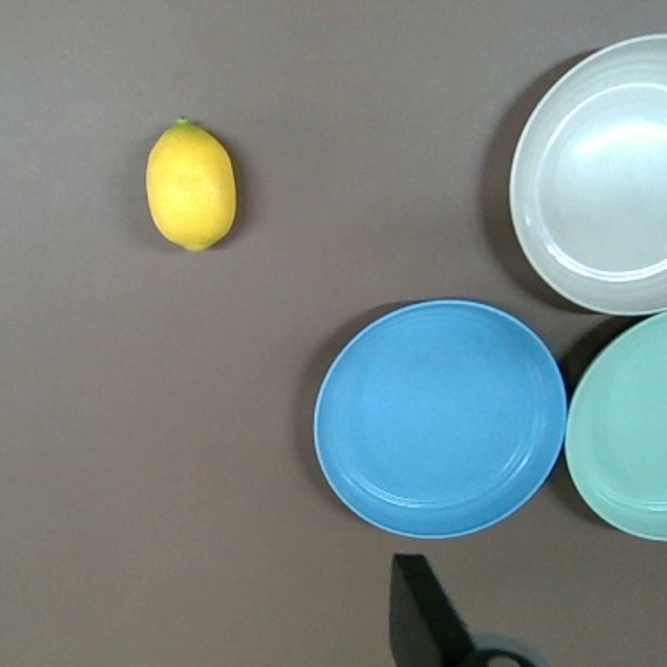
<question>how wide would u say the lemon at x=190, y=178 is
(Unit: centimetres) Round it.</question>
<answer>6cm</answer>
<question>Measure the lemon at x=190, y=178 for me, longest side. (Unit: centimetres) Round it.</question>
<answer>9cm</answer>
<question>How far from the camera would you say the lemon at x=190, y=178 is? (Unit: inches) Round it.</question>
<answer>18in</answer>
